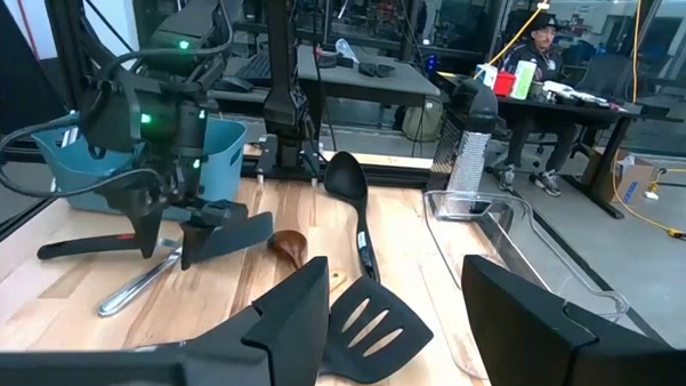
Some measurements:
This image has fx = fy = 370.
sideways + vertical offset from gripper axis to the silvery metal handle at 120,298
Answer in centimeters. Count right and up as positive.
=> (-30.0, -19.6)
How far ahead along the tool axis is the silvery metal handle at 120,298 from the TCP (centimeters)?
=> 26.7
